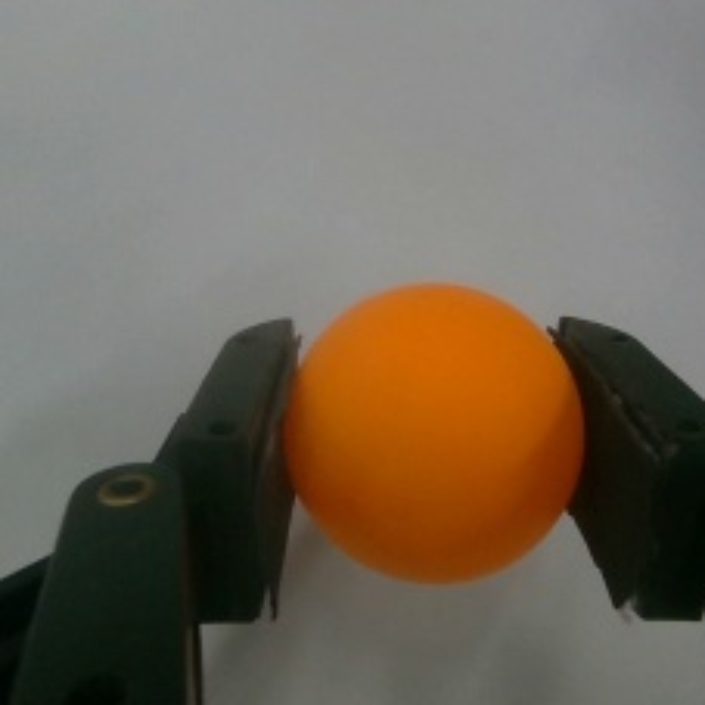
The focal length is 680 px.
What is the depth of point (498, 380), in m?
0.071
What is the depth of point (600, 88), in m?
0.215
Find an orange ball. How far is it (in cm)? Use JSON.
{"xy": [436, 417], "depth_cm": 6.8}
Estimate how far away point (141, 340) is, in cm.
14.3
